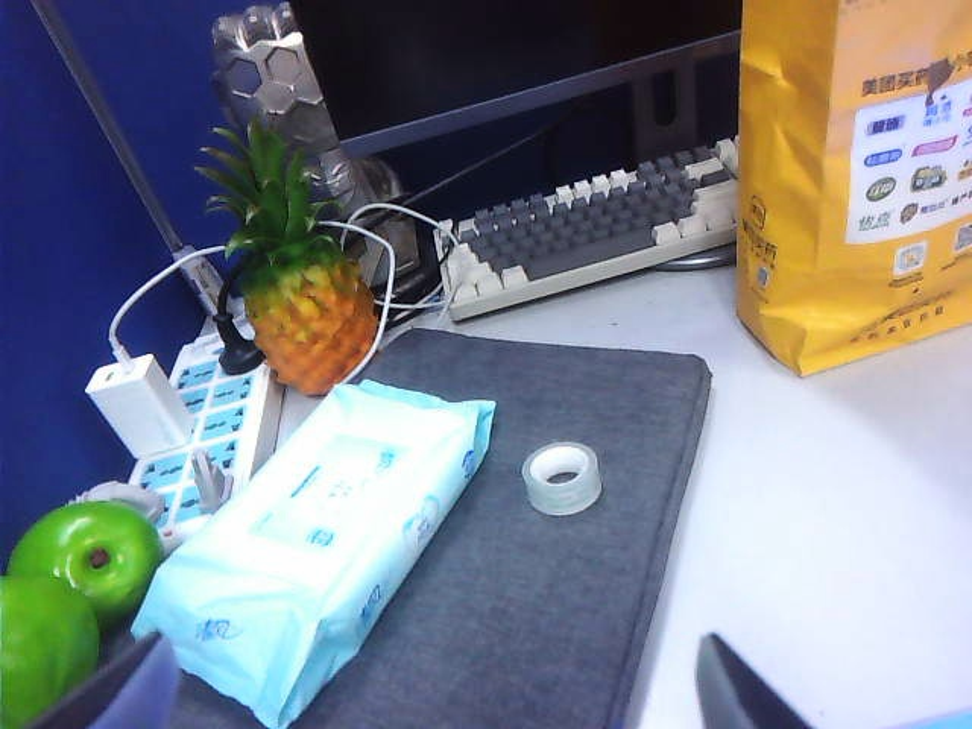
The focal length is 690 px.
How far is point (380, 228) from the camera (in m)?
0.64
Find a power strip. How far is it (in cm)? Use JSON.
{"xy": [234, 409], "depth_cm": 55.9}
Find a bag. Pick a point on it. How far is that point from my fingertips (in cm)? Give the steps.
Where the fingertips would meet: pixel (431, 642), depth ~ 9.5 cm
Bag: pixel (271, 599), depth ~ 34.9 cm
Ahead = object depth - fingertip depth = 34.9 - 9.5 = 25.4 cm
Right of the fingertips ~ -10.6 cm
Down from the fingertips ~ 7.9 cm
Distance = sqrt(ahead**2 + right**2 + down**2) = sqrt(25.4**2 + (-10.6)**2 + 7.9**2) = 28.6 cm
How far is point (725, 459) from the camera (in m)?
0.45
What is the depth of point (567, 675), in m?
0.33
